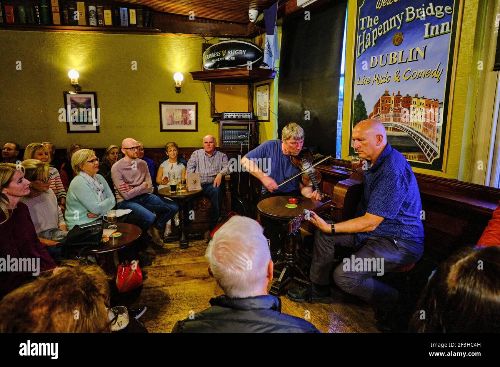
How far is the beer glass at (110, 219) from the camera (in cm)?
279.3
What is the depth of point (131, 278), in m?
2.398
